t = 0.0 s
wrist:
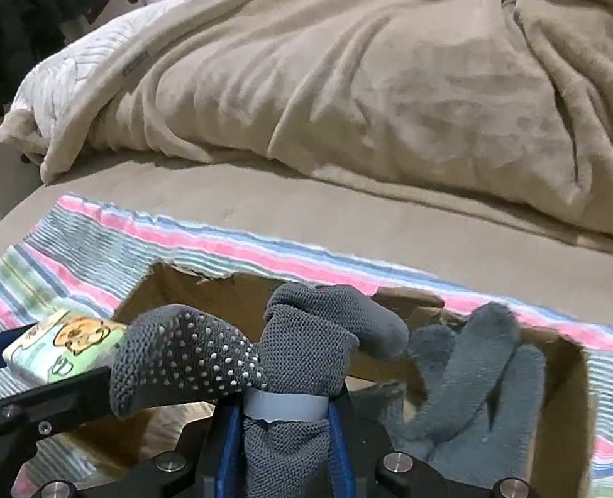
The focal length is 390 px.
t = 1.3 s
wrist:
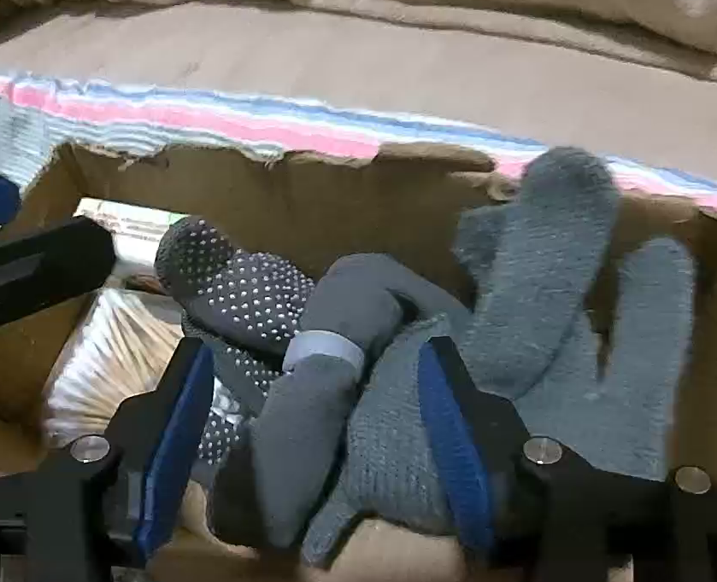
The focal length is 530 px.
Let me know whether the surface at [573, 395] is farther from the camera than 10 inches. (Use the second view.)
nope
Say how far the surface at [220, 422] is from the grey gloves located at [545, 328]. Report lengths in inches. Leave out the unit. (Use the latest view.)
3.8
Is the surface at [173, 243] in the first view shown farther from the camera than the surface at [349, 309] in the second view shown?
yep
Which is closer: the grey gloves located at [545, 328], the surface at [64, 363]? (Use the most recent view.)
grey gloves located at [545, 328]
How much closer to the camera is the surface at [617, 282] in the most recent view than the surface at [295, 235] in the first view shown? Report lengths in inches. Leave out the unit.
9.5
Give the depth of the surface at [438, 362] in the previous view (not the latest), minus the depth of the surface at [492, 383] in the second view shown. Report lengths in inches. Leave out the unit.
1.4
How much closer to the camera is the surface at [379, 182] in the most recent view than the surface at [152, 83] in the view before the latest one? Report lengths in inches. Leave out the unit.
12.7
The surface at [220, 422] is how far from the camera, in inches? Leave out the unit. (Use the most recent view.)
6.1
